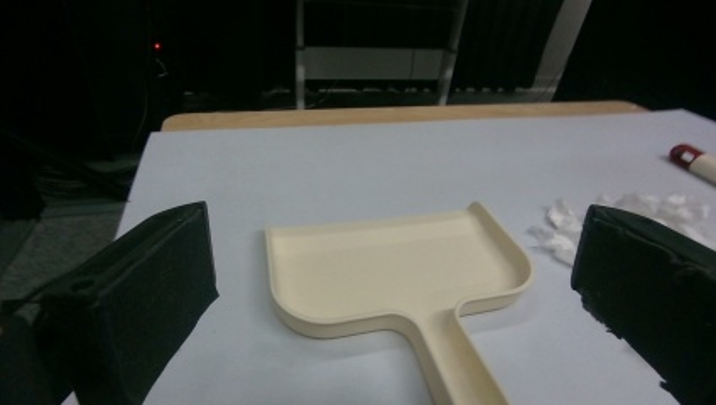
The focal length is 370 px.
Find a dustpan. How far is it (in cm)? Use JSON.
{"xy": [397, 270], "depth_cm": 25.5}
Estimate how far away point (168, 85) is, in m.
1.765
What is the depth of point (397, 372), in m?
0.197
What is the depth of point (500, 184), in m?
0.364
